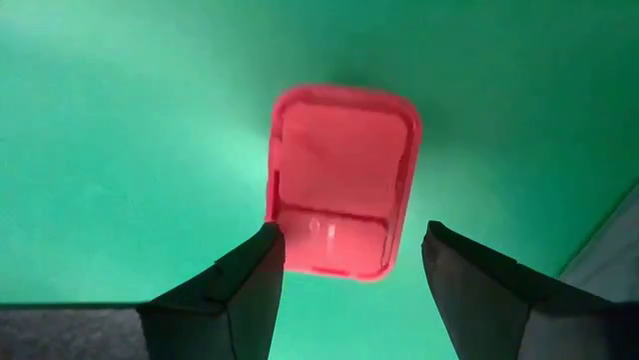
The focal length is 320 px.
**What's the camera depth reading for the spot at (171, 166) (inches)? Round it.**
Around 8 inches

**Estimate how far from the lens the spot at (129, 37) is. Use inches. Round it.**
Around 7 inches

**Could you estimate how far the spot at (103, 153) is from the camera (inches)? Round it.**
Around 8 inches

